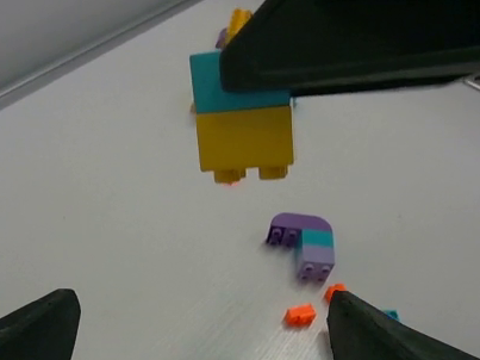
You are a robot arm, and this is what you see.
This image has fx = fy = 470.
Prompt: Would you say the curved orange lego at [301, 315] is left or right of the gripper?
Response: Right.

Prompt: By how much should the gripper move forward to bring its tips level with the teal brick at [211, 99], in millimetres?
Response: Roughly 51 millimetres.

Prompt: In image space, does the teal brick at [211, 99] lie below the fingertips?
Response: No.

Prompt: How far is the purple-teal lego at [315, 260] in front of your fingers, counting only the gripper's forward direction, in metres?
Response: Roughly 0.190 metres.

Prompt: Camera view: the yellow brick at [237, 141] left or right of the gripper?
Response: Right.

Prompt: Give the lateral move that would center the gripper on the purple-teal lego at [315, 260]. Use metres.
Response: Right by 0.097 metres.

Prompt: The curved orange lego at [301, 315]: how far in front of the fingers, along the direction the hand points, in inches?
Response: Roughly 5.5 inches.

